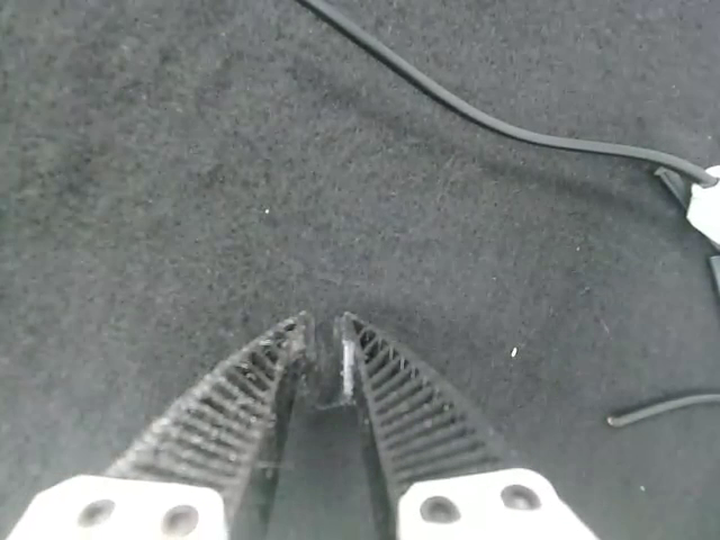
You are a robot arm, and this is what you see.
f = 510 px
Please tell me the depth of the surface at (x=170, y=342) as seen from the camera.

134 millimetres

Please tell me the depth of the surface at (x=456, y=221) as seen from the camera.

154 millimetres

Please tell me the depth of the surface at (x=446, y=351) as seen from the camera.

150 millimetres

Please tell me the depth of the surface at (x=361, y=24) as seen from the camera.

151 millimetres

